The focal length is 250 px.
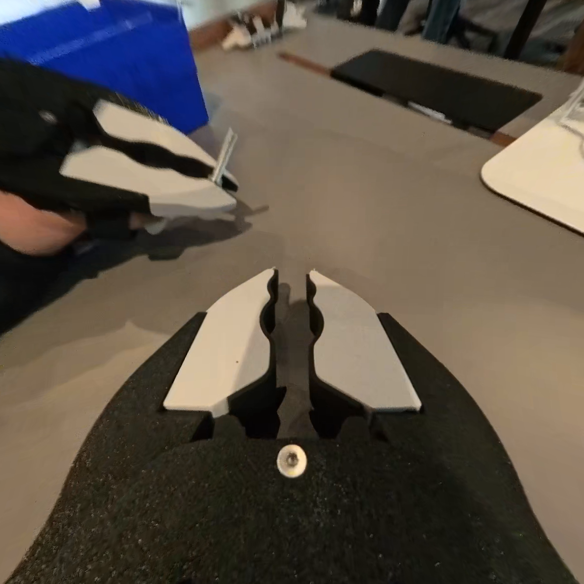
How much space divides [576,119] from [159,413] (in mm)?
410

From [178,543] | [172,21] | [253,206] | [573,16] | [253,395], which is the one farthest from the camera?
[573,16]

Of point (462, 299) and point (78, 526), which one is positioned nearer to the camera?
point (78, 526)

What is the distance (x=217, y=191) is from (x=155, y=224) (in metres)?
0.054

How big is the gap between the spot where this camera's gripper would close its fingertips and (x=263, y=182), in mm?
154

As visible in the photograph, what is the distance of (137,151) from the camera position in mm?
156

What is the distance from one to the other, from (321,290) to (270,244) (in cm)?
11.6

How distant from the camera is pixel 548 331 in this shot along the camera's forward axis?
153 millimetres

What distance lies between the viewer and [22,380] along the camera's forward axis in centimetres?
17.1

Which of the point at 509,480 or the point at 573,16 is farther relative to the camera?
the point at 573,16

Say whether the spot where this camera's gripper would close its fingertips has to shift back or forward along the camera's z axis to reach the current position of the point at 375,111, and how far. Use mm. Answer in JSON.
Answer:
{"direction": "forward", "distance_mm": 158}

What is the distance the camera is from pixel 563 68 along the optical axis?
4.993ft

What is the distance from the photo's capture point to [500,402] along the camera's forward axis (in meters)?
0.137

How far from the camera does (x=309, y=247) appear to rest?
205 mm

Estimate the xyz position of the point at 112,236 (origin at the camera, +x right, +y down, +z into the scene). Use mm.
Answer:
(-115, -36, 157)

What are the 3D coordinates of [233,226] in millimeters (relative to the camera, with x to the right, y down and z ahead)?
(-54, -61, 226)

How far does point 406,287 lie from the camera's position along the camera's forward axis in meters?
0.178

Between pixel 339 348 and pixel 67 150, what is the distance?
0.615ft

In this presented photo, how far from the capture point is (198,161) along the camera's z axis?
0.541ft

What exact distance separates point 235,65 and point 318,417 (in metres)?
0.548

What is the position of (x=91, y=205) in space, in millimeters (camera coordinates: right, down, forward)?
(-107, -46, 131)

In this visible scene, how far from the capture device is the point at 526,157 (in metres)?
0.227

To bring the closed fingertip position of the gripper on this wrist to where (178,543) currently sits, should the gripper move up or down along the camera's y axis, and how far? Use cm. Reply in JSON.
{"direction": "down", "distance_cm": 5.0}

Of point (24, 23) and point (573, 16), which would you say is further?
point (573, 16)

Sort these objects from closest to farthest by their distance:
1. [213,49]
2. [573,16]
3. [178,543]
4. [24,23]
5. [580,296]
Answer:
[178,543] < [580,296] < [24,23] < [213,49] < [573,16]

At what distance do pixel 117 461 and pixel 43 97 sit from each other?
19.1cm

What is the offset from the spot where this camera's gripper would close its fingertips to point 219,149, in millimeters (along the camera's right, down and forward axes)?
(-86, -161, 150)
